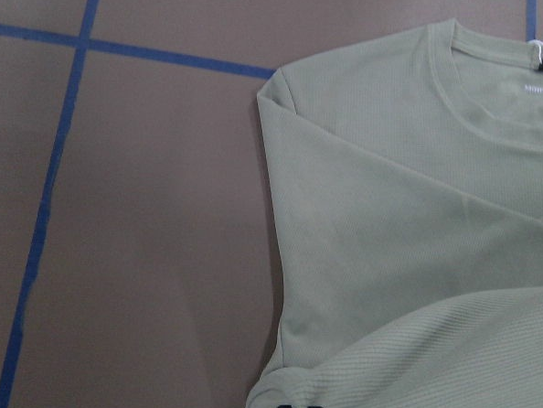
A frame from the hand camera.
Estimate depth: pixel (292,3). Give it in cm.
39.0 centimeters
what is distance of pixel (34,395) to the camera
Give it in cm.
31.7 centimeters
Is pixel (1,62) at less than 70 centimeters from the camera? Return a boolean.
true
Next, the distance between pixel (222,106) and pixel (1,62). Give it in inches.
7.6 inches
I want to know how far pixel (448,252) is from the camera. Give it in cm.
35.2 centimeters
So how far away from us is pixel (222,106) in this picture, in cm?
36.7 centimeters
